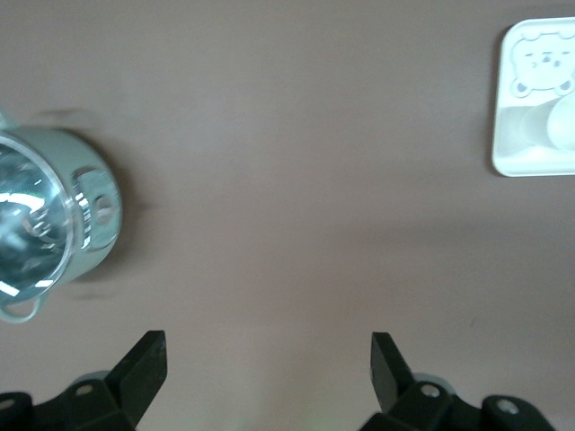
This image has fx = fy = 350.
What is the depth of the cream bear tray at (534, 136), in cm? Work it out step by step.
Real size ≈ 22.1 cm
Opposite edges: (533, 20), (533, 175)
Size in pixels = 175 − 20 = 155 px
Depth = focal length × real size ÷ size in pixels = 350 × 22.1 ÷ 155 = 49.9 cm
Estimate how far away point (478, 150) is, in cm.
53.8
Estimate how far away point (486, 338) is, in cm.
60.4
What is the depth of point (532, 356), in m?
0.61
